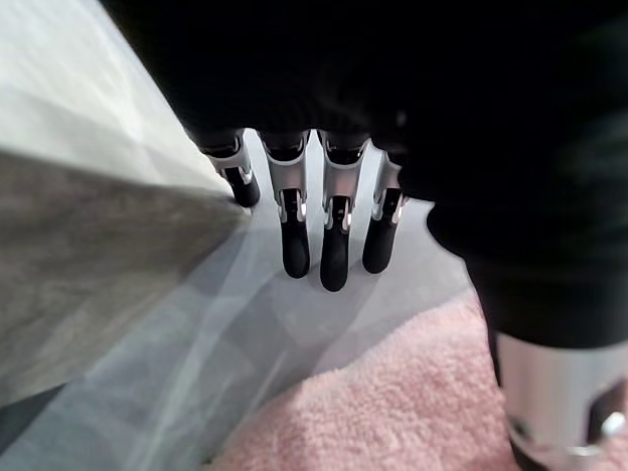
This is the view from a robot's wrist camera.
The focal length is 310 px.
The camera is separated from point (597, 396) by 0.07 m.
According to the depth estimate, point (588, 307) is 0.06 m from the camera.
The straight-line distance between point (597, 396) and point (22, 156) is 0.14 m.
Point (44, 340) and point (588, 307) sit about 0.18 m from each other.
